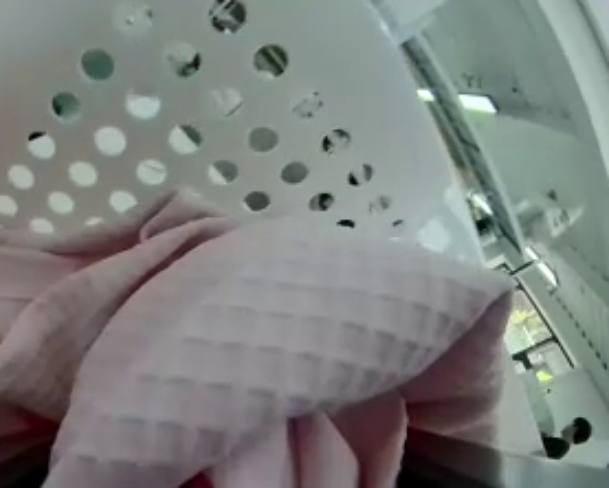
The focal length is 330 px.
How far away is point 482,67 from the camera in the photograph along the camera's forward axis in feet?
11.737

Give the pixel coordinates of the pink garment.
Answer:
(242, 416)

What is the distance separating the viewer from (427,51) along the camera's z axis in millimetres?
2162

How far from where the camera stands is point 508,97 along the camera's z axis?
350.4 centimetres

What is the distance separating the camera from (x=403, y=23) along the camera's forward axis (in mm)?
1948

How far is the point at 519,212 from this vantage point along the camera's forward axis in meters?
2.642

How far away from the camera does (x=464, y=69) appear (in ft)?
12.803
